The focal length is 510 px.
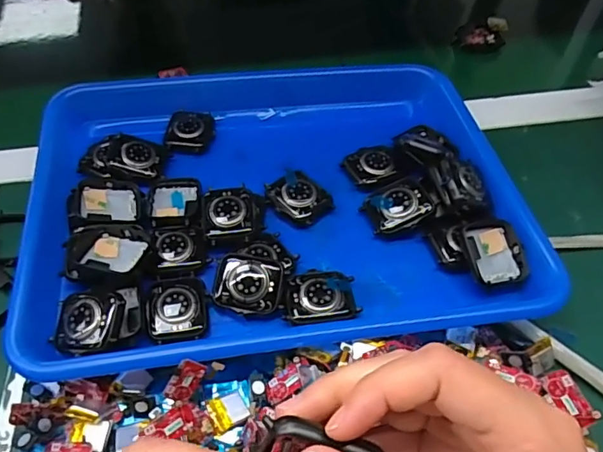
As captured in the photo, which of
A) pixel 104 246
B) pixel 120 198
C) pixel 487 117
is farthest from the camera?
pixel 487 117

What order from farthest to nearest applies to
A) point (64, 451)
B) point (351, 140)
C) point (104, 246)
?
point (351, 140), point (104, 246), point (64, 451)

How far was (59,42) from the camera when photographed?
5.229ft

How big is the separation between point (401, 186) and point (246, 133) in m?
0.136

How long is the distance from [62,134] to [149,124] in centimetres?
8.7

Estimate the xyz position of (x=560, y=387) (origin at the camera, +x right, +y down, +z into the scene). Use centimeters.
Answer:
(13.9, 8.7, 28.6)

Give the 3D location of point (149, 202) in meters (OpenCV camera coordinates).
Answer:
(-0.106, -0.016, 0.346)

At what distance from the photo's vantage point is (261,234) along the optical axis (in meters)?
0.340

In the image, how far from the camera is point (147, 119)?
43.1 centimetres

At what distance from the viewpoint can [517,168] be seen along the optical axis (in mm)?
427

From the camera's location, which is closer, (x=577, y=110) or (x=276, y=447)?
(x=276, y=447)

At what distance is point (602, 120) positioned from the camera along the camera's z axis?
43.6cm

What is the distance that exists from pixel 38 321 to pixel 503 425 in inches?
9.74

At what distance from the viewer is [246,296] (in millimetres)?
304

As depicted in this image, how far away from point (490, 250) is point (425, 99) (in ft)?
0.519

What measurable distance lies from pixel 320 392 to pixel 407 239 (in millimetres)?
187

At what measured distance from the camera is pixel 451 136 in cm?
40.9

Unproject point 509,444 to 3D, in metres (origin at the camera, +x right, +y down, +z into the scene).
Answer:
(0.063, 0.067, 0.160)

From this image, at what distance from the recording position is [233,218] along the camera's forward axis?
33.3cm

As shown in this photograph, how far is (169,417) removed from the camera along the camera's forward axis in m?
0.254

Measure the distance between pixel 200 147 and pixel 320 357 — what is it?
0.193 metres

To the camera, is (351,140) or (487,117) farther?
(487,117)

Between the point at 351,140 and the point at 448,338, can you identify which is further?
the point at 351,140
